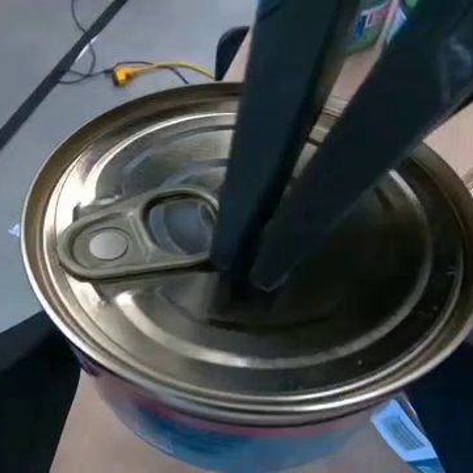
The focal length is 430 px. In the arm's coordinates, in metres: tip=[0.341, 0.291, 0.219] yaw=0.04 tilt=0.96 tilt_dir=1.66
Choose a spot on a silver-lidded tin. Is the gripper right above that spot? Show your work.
Silver-lidded tin: at (254, 389)
Where the gripper would land: (240, 315)
Offset right in the image ≈ 0.000 m
Offset up in the image ≈ -0.029 m
Image right, in the arm's axes = (cos(yaw), sin(yaw)) = (cos(0.04), sin(0.04)) = (0.999, 0.040)
Image up, in the arm's axes = (-sin(yaw), cos(yaw)) = (-0.040, 0.999)
Move = offset right * image right + offset up * image up = 0.000 * (0.999, 0.040) + (-0.029) * (-0.040, 0.999) = (0.001, -0.029) m
Goal = tip + move = (0.341, 0.291) + (0.001, -0.029) = (0.342, 0.262) m
Distance to move = sqrt(0.001^2 + (-0.029)^2) = 0.029 m
Lined up (within 0.02 m)? 0.029 >= 0.02, so no
